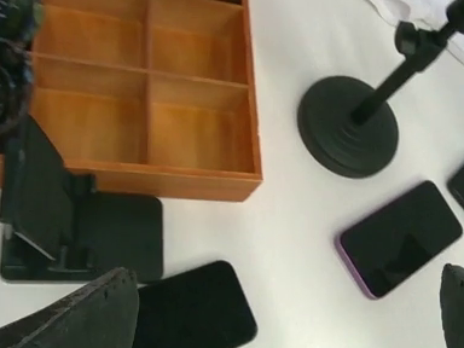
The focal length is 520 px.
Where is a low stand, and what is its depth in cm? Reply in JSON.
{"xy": [347, 119], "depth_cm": 51.8}
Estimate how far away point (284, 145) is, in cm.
50.0
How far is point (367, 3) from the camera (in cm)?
61.5
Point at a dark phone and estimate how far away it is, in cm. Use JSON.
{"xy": [400, 237], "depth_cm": 50.9}
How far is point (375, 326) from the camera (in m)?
0.472
